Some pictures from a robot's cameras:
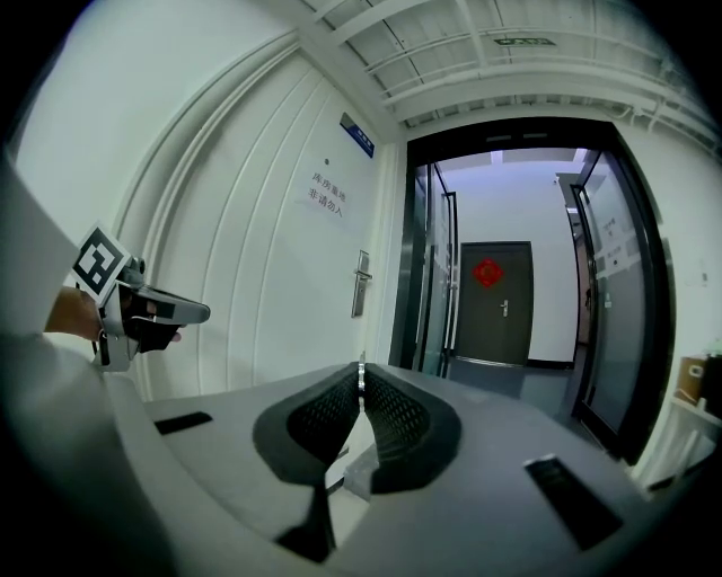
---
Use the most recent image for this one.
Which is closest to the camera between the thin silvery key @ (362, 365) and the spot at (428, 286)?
The thin silvery key @ (362, 365)
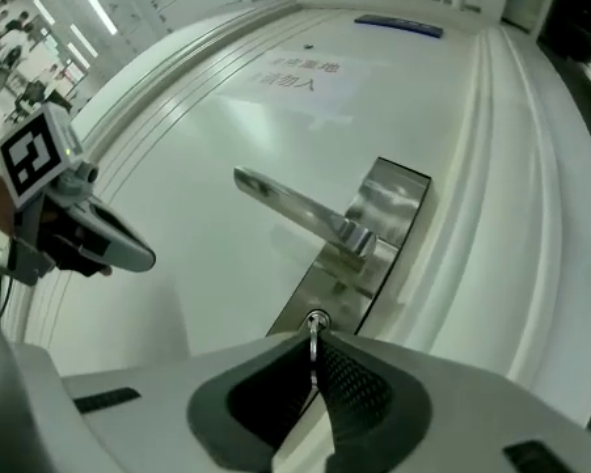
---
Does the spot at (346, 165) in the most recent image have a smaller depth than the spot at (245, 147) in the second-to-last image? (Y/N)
Y
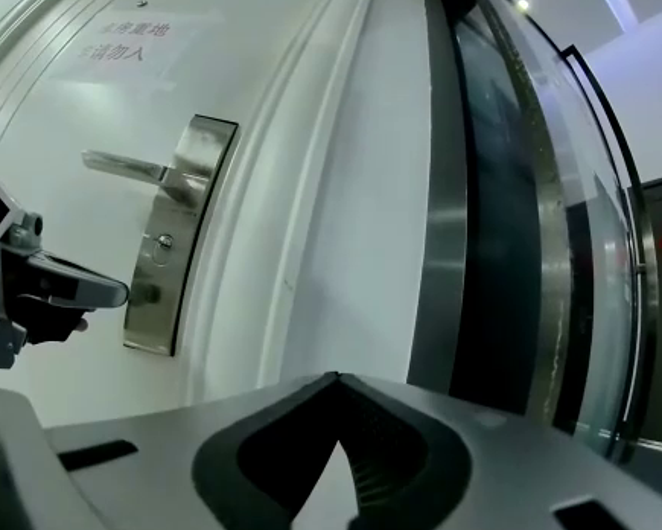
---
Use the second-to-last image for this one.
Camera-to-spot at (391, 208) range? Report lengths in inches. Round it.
7in
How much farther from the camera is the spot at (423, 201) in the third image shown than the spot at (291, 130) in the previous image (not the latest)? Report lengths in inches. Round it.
3in
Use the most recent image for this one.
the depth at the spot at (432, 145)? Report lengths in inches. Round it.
14in
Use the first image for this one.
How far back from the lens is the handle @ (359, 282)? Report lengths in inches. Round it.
32in
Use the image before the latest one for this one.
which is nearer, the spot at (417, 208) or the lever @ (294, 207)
The lever @ (294, 207)
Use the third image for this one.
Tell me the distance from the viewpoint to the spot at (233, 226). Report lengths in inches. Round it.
10in
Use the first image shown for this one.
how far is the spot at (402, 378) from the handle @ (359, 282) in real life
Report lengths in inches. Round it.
29in
